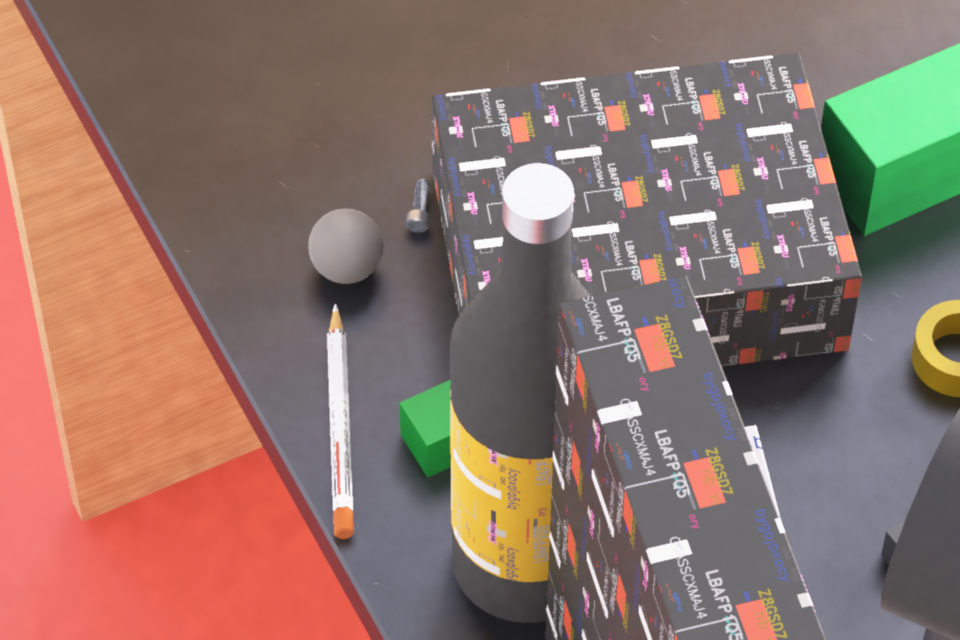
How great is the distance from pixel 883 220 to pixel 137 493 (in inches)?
33.24

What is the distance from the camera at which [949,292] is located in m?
1.645

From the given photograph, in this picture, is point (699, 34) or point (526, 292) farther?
point (699, 34)

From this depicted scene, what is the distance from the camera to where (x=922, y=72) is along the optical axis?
165.5 centimetres

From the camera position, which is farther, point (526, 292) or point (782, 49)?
point (782, 49)

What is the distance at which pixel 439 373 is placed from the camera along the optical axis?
1614 millimetres

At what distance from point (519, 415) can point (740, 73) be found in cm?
34.3

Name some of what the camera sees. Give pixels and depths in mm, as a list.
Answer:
- bottle [511,402]: 1374 mm
- ball [345,246]: 1617 mm

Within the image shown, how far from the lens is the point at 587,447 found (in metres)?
1.298

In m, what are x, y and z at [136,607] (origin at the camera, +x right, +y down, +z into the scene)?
(-0.255, 0.213, 2.286)

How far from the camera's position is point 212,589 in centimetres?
229.5

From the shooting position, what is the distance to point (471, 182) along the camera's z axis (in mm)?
1602

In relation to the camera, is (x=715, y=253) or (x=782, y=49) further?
(x=782, y=49)

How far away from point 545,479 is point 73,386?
0.833m

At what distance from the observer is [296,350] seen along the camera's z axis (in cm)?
162.2

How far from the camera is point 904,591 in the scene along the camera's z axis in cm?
103.1

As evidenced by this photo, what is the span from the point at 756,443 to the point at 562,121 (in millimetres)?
239

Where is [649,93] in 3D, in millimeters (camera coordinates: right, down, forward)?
(90, -120, 1637)
